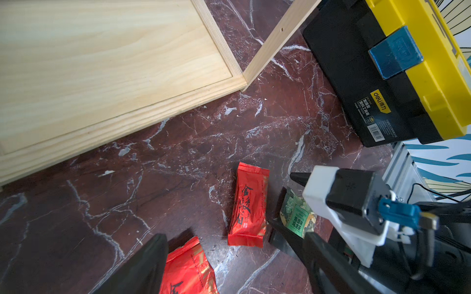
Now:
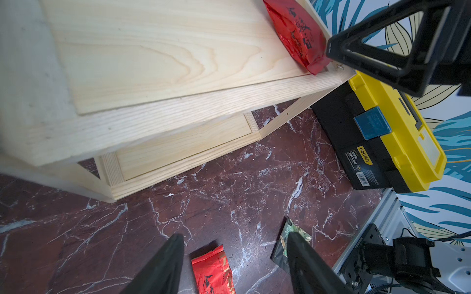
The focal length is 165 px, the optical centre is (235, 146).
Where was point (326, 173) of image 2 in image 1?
[331, 130]
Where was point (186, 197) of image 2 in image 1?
[135, 173]
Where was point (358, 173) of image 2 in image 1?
[370, 127]
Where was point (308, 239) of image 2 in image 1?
[314, 214]
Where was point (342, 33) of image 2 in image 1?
moved
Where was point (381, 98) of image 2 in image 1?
[411, 12]
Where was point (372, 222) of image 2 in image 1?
[385, 183]
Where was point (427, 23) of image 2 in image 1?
moved
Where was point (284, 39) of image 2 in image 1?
out of view
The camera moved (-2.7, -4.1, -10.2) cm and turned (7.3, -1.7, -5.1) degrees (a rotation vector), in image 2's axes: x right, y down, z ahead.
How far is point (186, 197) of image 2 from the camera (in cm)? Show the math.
In image 1: (135, 173)
Lens distortion: small
Corrected for the turn = (135, 173) rotated by (-7.3, 1.7, 5.1) degrees = (136, 185)
Parallax in x = 136 - 186 = -50 px
Pixels from centre = 136 - 235 = -99 px
Depth = (focal length * move right - pixels from centre * move ahead) / parallax = (165 * (-2.7) - (-99) * (-10.2)) / (-50) = (-445.5 - 1009.8) / (-50) = -1455.3 / (-50) = 29.1 cm
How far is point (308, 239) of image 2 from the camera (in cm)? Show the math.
In image 1: (314, 214)
Lens distortion: small, but non-square pixels can throw off triangulation
Depth ~ 37.8 cm
